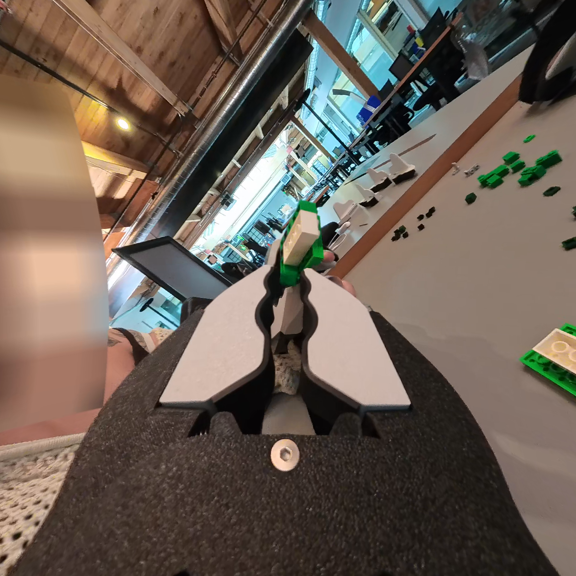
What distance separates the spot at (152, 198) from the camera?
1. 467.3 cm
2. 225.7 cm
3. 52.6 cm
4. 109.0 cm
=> 1
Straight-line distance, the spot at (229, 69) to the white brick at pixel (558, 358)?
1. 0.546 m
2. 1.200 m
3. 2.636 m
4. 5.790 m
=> 4
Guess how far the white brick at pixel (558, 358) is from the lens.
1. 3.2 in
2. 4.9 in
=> 2
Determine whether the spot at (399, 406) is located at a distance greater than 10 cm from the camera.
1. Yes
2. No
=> 2
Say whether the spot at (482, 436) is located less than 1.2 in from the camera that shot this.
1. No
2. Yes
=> 1
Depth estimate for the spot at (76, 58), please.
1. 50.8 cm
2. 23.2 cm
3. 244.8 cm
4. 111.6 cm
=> 3
